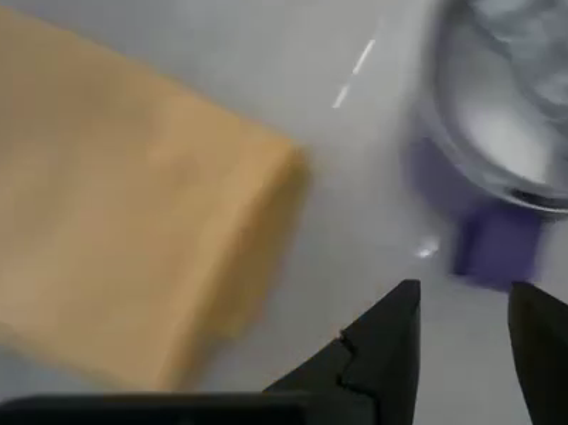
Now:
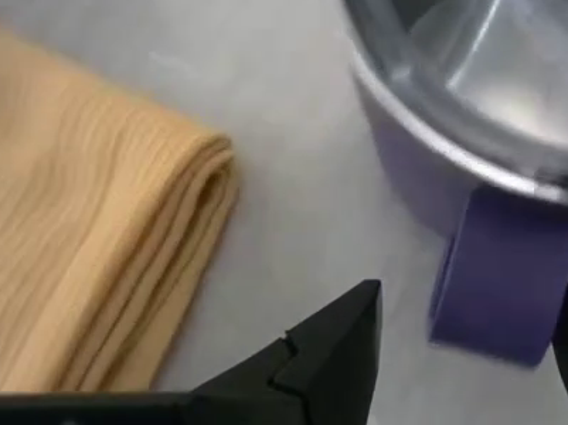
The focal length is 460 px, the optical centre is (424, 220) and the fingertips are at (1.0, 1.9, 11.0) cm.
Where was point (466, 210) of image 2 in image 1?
[474, 205]
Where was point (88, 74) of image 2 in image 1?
[206, 100]
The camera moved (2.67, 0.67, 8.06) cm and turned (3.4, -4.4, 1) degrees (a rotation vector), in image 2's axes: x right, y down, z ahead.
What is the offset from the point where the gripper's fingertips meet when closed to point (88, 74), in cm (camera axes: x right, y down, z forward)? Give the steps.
Match in image 1: (206, 100)
Lens distortion: small
With the camera's turn undone = (206, 100) rotated by (-3.4, 4.4, -1) degrees = (249, 135)
Shift in x = 249 − 88 = 161 px
Pixels from centre = 249 − 424 = -175 px
Depth = (focal length × move right − pixels from centre × move ahead) ÷ shift = (460 × 2.67 − (-175) × 8.06) ÷ 161 = (1228.2 − (-1410.5)) ÷ 161 = 2638.7 ÷ 161 = 16.4 cm
Right of the camera ≈ -12.2 cm
Down from the camera ≈ -5.3 cm
Offset = (right, down, depth) − fingertips = (-12.2, -5.3, 16.4) − (1.0, 1.9, 11.0) = (-13.2, -7.2, 5.4) cm
If I closed now, would that point be between the fingertips? no
